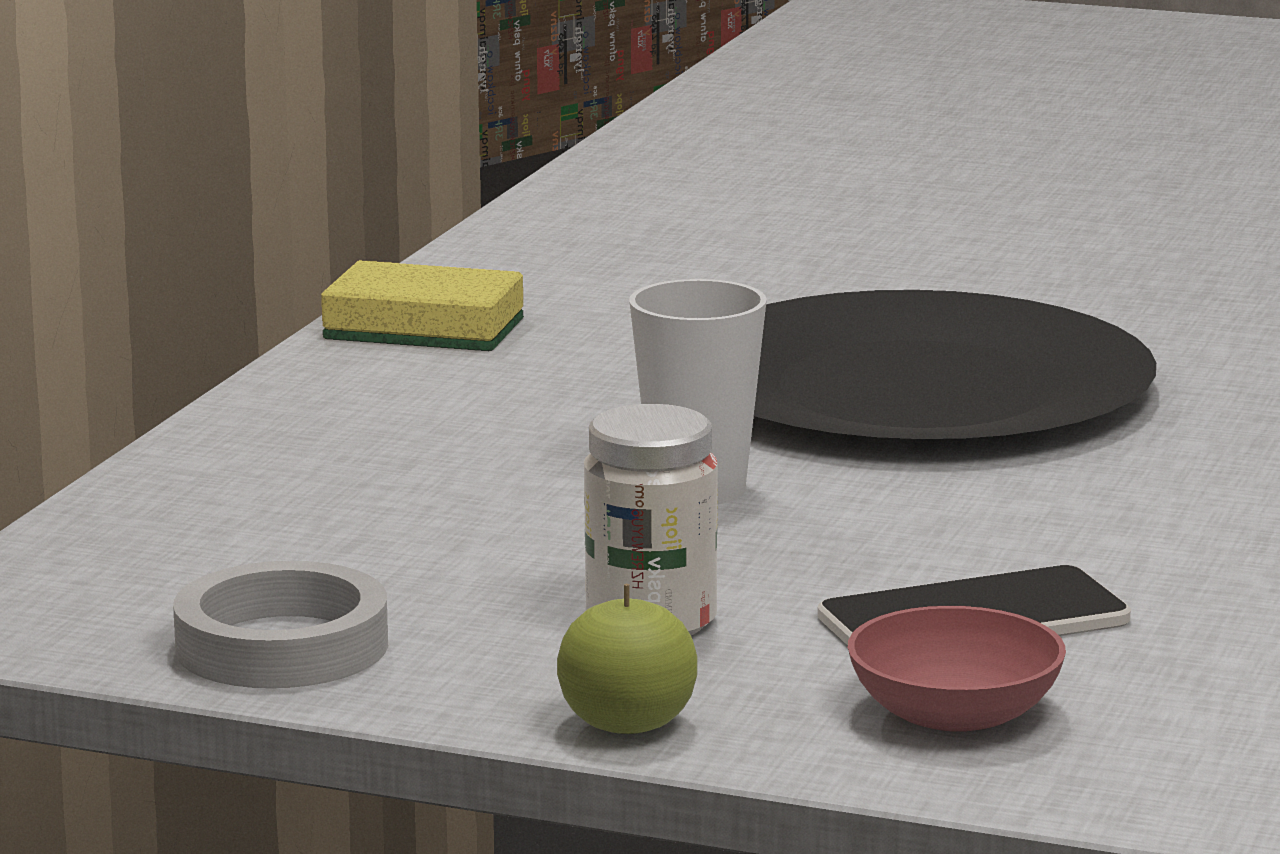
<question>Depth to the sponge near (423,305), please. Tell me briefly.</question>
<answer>Somewhere near 2.21 metres.</answer>
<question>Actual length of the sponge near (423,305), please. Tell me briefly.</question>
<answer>Maybe 0.12 metres.</answer>
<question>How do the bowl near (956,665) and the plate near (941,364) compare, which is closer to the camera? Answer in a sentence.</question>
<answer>The bowl is nearer the lens.</answer>
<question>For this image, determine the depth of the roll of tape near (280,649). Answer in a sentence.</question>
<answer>It's roughly 1.73 metres from the lens.</answer>
